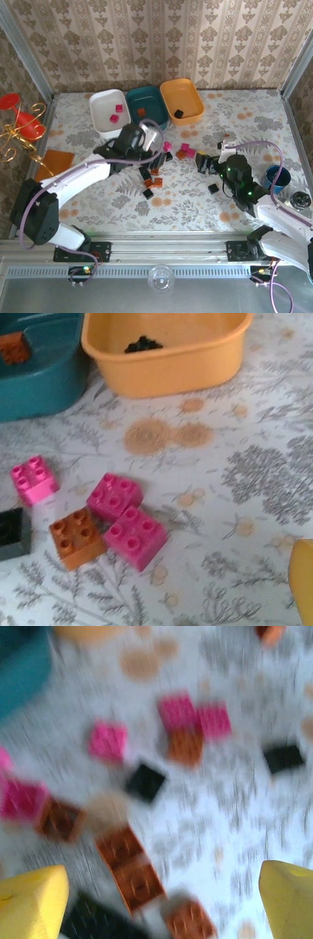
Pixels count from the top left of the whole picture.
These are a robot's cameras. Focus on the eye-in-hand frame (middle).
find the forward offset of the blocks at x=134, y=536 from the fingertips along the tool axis 12.6 cm
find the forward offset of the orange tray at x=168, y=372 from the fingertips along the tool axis 26.3 cm
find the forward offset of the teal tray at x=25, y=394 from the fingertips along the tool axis 26.9 cm
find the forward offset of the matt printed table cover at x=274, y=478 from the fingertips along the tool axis 17.1 cm
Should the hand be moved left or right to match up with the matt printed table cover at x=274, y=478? right
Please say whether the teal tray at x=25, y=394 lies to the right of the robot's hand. no
